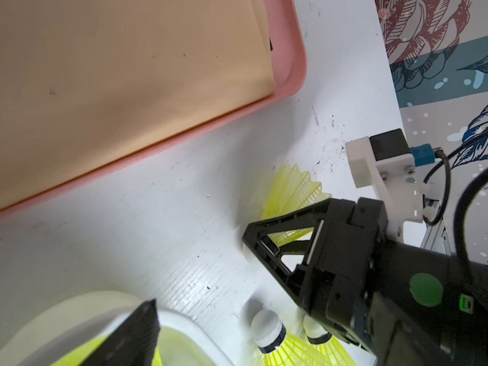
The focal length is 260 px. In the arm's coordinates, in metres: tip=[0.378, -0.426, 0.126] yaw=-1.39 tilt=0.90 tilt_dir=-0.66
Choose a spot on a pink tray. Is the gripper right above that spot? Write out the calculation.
Pink tray: at (288, 58)
Spot straight below the gripper: (159, 255)
Error right in the picture ≈ 0.114 m
Error up in the picture ≈ 0.159 m
Picture right, in the arm's axes = (cos(yaw), sin(yaw)) = (cos(-1.39), sin(-1.39)) = (0.180, -0.984)
Picture up, in the arm's axes = (-sin(yaw), cos(yaw)) = (0.984, 0.180)
Move = error right × picture right + error up × picture up = 0.114 × (0.180, -0.984) + 0.159 × (0.984, 0.180) = (0.177, -0.084) m
Goal = tip + move = (0.378, -0.426) + (0.177, -0.084) = (0.555, -0.510) m
Distance to move = √(0.177² + (-0.084)²) = 0.196 m
Lined up (within 0.02 m)? 0.196 ≥ 0.02, so no
